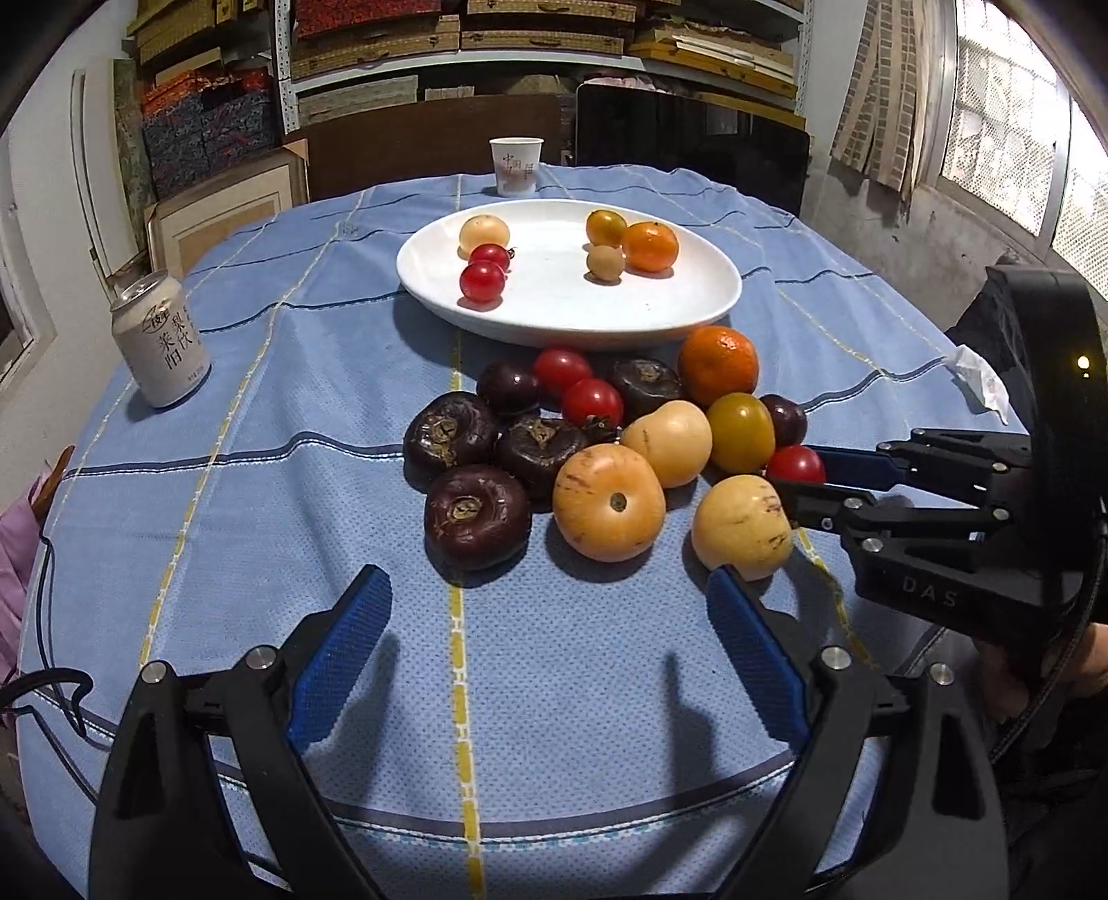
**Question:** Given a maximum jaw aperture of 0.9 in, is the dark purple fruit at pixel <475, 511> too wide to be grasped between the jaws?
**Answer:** Yes

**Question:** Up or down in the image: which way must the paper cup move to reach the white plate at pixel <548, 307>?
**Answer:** down

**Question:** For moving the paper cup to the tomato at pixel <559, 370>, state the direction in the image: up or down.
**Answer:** down

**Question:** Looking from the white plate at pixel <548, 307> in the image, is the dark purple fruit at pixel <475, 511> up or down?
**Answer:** down

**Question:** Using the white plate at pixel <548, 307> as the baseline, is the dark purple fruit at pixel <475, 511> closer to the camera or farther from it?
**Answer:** closer

